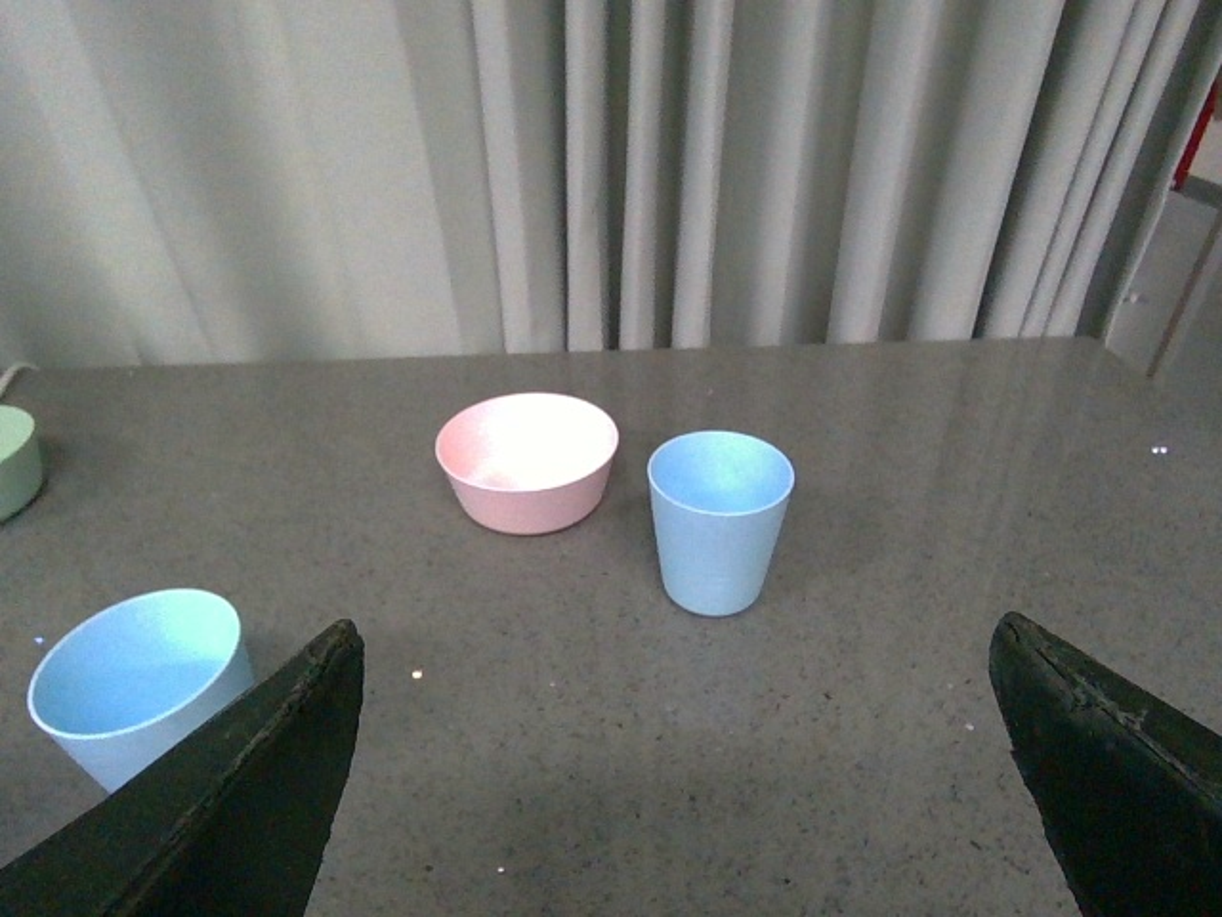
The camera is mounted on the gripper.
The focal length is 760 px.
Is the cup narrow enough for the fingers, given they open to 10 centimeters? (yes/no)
Yes.

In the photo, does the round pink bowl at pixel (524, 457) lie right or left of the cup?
Left.

